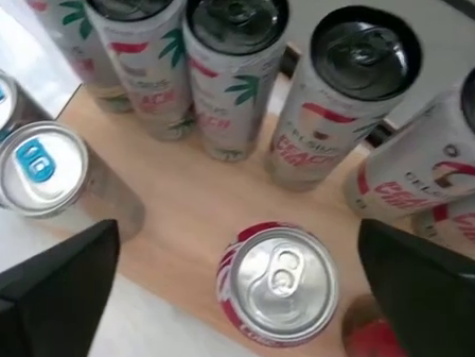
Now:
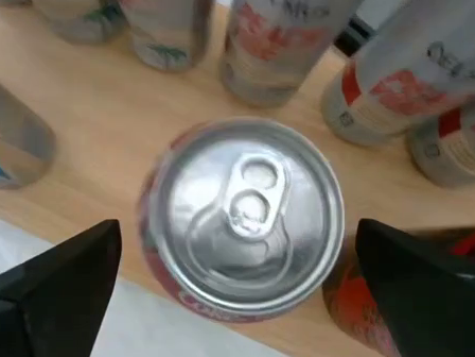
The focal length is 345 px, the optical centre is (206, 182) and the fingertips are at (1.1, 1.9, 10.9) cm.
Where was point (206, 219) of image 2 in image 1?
[257, 284]
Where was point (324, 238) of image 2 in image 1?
[328, 294]
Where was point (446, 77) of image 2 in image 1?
[421, 192]
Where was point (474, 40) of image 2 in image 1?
[430, 176]
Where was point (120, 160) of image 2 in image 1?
[191, 227]
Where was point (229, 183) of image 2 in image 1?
[271, 264]
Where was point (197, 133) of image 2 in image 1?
[255, 235]
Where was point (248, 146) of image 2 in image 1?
[283, 243]
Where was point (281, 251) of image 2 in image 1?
[301, 303]
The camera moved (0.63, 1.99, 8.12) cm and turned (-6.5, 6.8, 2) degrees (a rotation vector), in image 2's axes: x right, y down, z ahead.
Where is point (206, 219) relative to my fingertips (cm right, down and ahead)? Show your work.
Same point in image 1: (257, 284)
Lens distortion: small
Without the rotation = (257, 284) rotated by (6.5, -6.8, -2) degrees = (218, 241)
Shift in y = 241 - 219 = 22 px
Pixels from centre = 241 - 182 = 59 px
Depth = (focal length * move down - pixels from centre * move ahead) / shift = (345 * 1.99 - 59 * 8.12) / 22 = (686.55 - 479.08) / 22 = 207.47 / 22 = 9.4 cm
Right of the camera = (x - centre x) * depth / focal length = (206 - 206) * 9.4 / 345 = 0.0 cm
Down from the camera = (y - centre y) * depth / focal length = (219 - 182) * 9.4 / 345 = 1.0 cm
From the fingertips = (right, down, depth) - fingertips = (0.0, 1.0, 9.4) - (1.1, 1.9, 10.9) = (-1.1, -0.9, -1.5) cm
Is that point where the fingertips would close? maybe
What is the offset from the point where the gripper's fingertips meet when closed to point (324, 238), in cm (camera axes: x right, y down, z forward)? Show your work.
Same point in image 1: (328, 294)
Lens distortion: small
Without the rotation = (328, 294) rotated by (6.5, -6.8, -2) degrees = (284, 246)
Shift in x = 284 - 324 = -40 px
Pixels from centre = 284 - 206 = 78 px
Depth = (focal length * move right - pixels from centre * move ahead) / shift = (345 * 0.63 - 78 * 8.12) / (-40) = (217.35 - 633.36) / (-40) = -416.01 / (-40) = 10.4 cm
Right of the camera = (x - centre x) * depth / focal length = (324 - 206) * 10.4 / 345 = 3.6 cm
Down from the camera = (y - centre y) * depth / focal length = (238 - 182) * 10.4 / 345 = 1.7 cm
From the fingertips = (right, down, depth) - fingertips = (3.6, 1.7, 10.4) - (1.1, 1.9, 10.9) = (2.5, -0.2, -0.5) cm
Is that point where the fingertips would close? maybe
